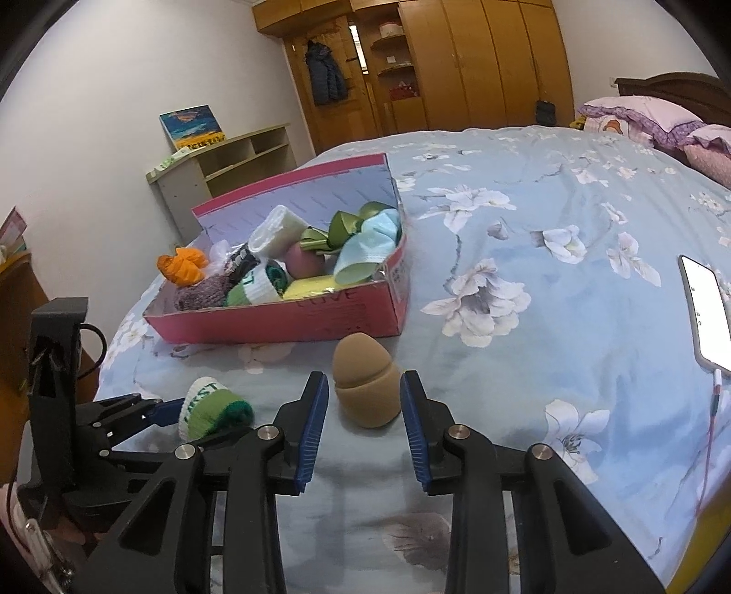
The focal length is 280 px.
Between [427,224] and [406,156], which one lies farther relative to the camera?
[406,156]

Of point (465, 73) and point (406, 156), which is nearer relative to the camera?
point (406, 156)

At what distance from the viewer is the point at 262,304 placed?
19.4 cm

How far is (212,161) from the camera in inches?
57.32

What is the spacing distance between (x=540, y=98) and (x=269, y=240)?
10.249ft

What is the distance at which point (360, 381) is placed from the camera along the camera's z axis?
0.15m

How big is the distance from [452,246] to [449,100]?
2.78 meters

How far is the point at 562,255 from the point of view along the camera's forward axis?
0.714 feet

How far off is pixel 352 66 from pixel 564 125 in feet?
7.78

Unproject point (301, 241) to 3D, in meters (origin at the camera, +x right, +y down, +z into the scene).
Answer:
(-0.056, -0.057, 0.236)

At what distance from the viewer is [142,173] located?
1.07 m

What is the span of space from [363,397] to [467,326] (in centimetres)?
8.9

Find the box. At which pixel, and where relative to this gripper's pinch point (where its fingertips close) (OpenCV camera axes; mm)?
[283,320], offset (-63, -26, 76)

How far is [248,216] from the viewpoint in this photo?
33.2 centimetres

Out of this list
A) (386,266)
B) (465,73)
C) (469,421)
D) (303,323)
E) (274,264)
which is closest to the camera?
(469,421)

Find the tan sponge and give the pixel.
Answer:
(366, 384)

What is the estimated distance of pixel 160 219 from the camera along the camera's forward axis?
124.8cm

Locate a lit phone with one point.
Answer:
[706, 311]

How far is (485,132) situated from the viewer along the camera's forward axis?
3.258 ft

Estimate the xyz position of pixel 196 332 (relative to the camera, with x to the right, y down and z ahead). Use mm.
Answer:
(-165, 25, 238)
